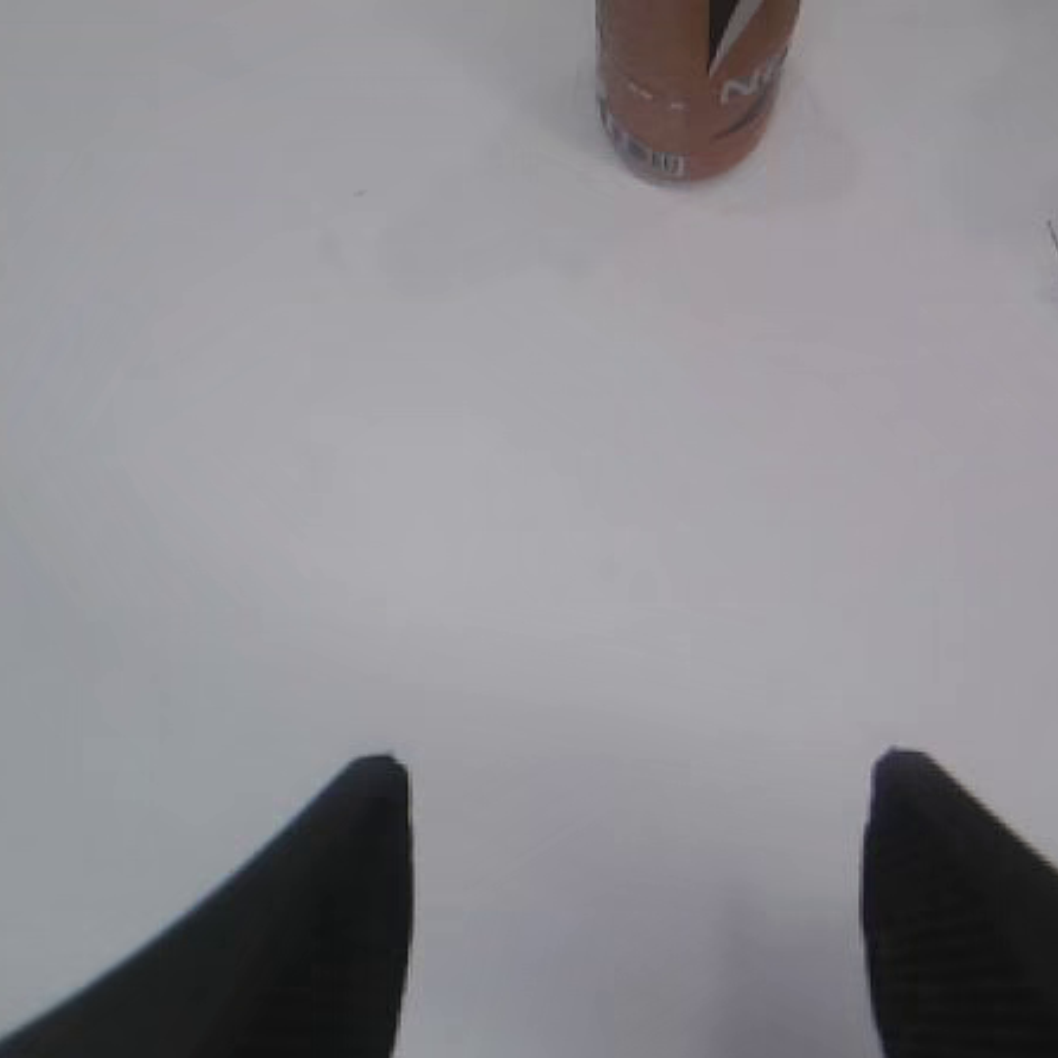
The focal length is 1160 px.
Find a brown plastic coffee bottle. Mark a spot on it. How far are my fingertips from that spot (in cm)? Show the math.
Where the fingertips would meet: pixel (637, 837), depth ≈ 12.0 cm
Brown plastic coffee bottle: pixel (691, 69), depth ≈ 31.4 cm
Ahead = object depth - fingertip depth = 31.4 - 12.0 = 19.4 cm
Right of the fingertips ≈ 1.8 cm
Down from the fingertips ≈ -15.5 cm
Distance = √(ahead² + right² + down²) = √(19.4² + 1.8² + (-15.5)²) = 24.9 cm
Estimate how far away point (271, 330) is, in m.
0.379
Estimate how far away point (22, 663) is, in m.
0.365
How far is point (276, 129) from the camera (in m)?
0.388
